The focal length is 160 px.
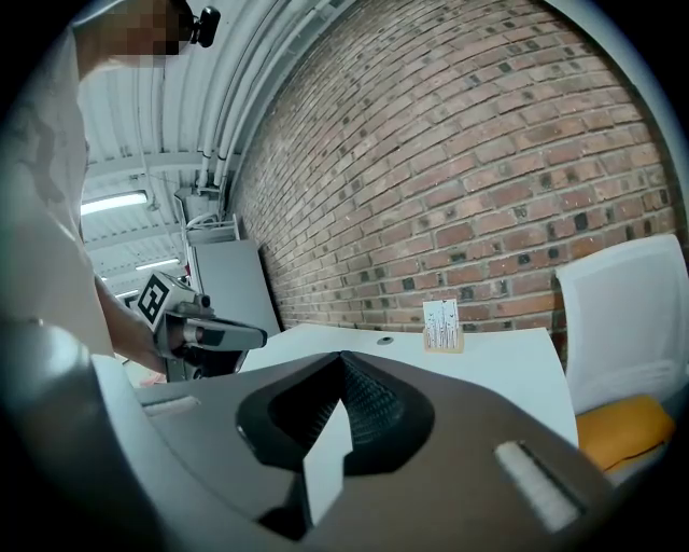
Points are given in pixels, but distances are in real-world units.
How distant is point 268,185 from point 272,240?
426 millimetres

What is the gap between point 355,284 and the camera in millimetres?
695

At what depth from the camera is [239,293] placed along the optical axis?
3.697 ft

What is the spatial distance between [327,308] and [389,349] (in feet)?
1.532

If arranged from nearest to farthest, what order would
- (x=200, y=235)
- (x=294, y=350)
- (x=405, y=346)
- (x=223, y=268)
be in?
(x=405, y=346) → (x=294, y=350) → (x=223, y=268) → (x=200, y=235)

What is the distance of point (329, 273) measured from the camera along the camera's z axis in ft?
2.610

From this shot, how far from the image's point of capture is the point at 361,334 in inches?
25.66

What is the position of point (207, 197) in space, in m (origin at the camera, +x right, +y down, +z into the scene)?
(-1.993, -1.111, 1.843)

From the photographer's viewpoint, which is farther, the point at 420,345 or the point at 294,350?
the point at 294,350

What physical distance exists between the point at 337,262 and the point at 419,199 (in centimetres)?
43.3

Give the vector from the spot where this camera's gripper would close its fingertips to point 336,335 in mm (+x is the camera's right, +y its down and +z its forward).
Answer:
(-23, 236, 616)

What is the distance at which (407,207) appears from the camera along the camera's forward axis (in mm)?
472

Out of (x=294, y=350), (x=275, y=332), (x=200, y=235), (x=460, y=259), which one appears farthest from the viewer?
(x=200, y=235)

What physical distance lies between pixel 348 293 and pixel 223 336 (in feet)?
1.991

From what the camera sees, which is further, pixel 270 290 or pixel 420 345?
pixel 270 290

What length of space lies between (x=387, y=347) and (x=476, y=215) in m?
0.468

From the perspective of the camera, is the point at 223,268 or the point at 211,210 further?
the point at 211,210

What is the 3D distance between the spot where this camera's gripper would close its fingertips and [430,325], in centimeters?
38.6

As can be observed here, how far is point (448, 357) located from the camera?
33.3cm

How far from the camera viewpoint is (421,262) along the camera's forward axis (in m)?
0.483

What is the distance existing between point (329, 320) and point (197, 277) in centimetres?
98.9

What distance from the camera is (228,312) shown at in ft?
3.424

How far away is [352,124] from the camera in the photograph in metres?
0.516

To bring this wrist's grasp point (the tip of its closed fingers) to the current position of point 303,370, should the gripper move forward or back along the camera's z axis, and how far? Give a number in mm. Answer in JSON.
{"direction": "back", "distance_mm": 31}

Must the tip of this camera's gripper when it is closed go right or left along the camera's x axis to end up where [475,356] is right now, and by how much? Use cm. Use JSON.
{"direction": "right", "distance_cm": 31.5}

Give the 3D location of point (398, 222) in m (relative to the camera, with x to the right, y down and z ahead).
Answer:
(0.184, -0.168, 0.507)

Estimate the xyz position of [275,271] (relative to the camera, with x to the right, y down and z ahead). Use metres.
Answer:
(-0.554, -0.019, 1.267)
